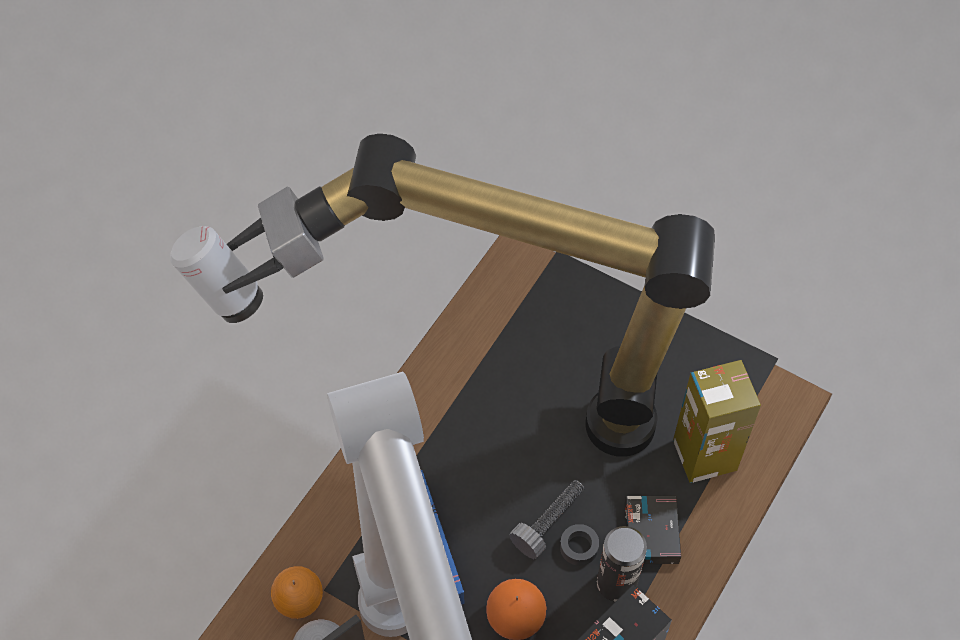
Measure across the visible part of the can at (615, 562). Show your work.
Real size ≈ 5.2 cm
Edges: (601, 559), (641, 569)
Size in the image = √((641 - 601)² + (569 - 559)²) = 41 px
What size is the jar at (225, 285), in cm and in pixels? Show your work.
Real size ≈ 13.4 cm
Edges: (182, 234), (251, 315)
Size in the image = √((251 - 182)² + (315 - 234)²) = 106 px
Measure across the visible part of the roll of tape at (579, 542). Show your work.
Real size ≈ 5.5 cm
Edges: (579, 524), (579, 565)
Size in the image = 565 - 524 = 41 px
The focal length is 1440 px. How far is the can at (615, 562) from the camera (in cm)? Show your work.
Distance from the camera = focal length × real size / size in the image = 1440 × 5.2 / 41 = 182.6 cm
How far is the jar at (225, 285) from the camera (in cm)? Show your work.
Distance from the camera = focal length × real size / size in the image = 1440 × 13.4 / 106 = 182.0 cm
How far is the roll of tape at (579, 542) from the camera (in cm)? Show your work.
Distance from the camera = focal length × real size / size in the image = 1440 × 5.5 / 41 = 193.2 cm
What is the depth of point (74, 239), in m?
3.26
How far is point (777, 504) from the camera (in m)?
2.93
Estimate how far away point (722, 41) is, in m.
3.57
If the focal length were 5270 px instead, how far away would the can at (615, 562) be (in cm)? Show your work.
Distance from the camera = focal length × real size / size in the image = 5270 × 5.2 / 41 = 668.4 cm
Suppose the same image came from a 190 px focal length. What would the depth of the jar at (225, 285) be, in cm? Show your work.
Distance from the camera = focal length × real size / size in the image = 190 × 13.4 / 106 = 24.0 cm
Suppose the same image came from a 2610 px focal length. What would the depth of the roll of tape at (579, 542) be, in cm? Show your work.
Distance from the camera = focal length × real size / size in the image = 2610 × 5.5 / 41 = 350.1 cm
